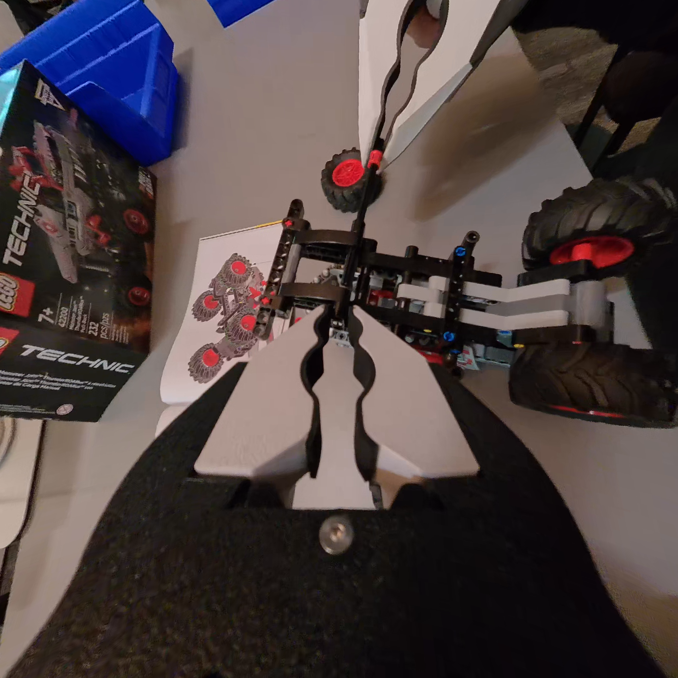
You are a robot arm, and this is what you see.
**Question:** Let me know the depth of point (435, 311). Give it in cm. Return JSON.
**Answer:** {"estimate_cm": 15.4}

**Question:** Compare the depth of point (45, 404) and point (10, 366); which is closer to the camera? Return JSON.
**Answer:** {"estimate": "point (10, 366)"}

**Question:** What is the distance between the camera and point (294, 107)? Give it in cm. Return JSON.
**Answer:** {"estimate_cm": 34.9}

